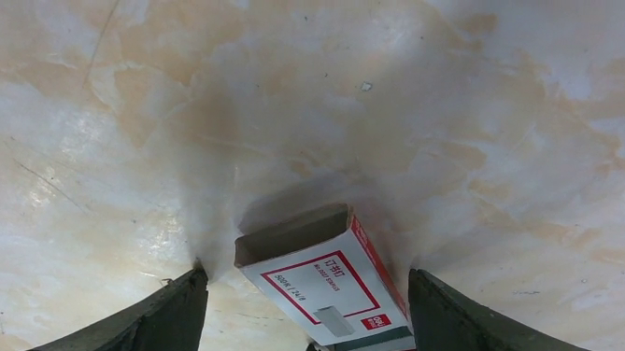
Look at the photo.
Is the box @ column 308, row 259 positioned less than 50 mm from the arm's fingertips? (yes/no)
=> yes
